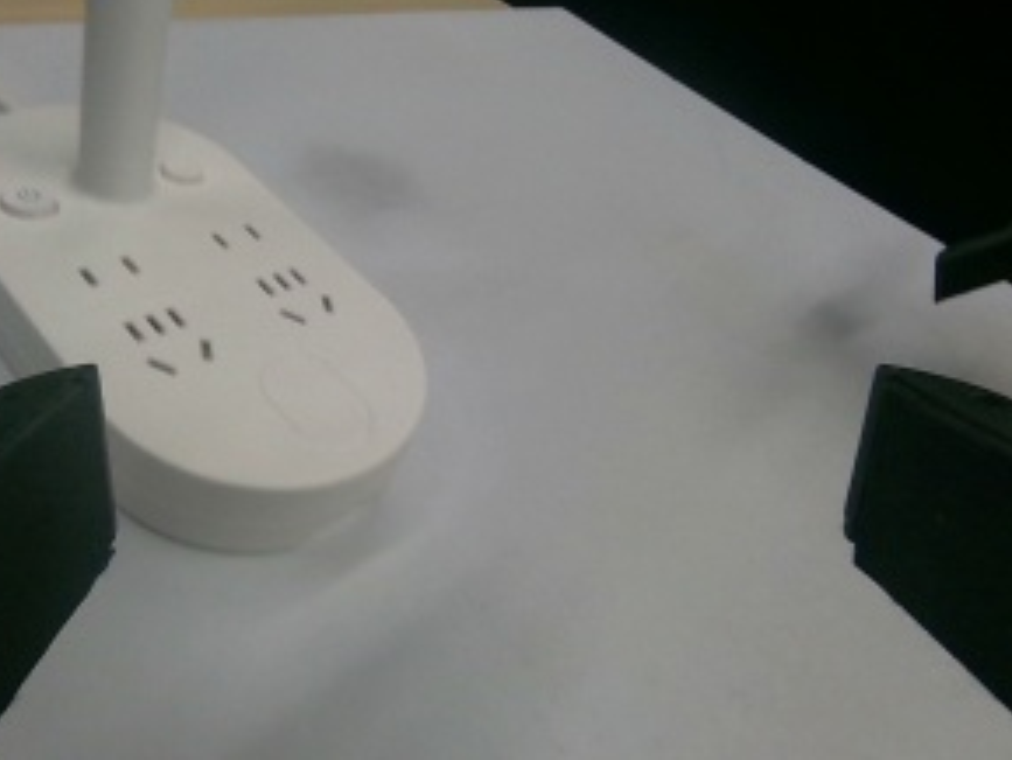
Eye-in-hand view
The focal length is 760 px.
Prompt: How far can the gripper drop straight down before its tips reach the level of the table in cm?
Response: Approx. 10.6 centimeters.

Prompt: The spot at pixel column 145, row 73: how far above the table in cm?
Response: Approx. 7.4 centimeters.

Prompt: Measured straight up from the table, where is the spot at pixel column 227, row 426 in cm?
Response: Approx. 3.0 centimeters.

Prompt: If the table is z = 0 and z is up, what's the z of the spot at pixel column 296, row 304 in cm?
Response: Approx. 3.0 centimeters.

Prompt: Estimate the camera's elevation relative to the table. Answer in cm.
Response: Approx. 17.9 centimeters.

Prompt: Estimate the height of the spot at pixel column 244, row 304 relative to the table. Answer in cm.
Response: Approx. 3.0 centimeters.

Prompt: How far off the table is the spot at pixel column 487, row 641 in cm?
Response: Approx. 0.0 centimeters.

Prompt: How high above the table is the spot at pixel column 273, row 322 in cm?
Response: Approx. 3.0 centimeters.

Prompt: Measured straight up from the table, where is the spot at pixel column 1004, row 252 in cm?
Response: Approx. 7.8 centimeters.

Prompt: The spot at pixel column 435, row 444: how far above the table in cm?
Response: Approx. 0.0 centimeters.

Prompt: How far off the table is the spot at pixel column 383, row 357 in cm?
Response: Approx. 3.0 centimeters.

